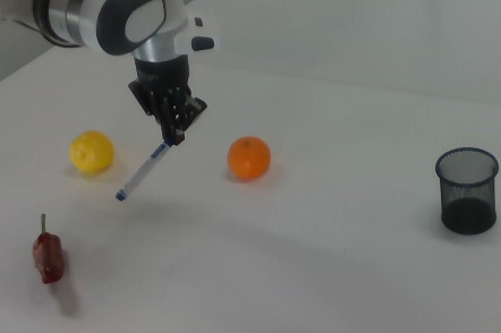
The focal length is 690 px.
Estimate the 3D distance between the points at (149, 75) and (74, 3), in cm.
18.3
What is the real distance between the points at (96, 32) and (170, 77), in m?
0.180
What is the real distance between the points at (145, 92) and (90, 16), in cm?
27.0
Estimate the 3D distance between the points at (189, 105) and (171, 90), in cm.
3.5
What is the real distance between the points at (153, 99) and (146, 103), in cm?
3.6
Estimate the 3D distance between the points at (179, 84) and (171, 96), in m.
0.031
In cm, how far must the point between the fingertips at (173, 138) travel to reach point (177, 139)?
1.9
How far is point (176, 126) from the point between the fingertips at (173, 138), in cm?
5.0
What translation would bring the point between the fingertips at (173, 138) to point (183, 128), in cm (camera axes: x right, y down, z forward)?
2.6, -1.7, -5.2
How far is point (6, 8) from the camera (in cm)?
81.1
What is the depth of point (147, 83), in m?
0.990
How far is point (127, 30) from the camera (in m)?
0.833
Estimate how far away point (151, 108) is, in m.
1.057
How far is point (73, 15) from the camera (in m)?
0.822
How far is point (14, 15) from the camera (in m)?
0.834
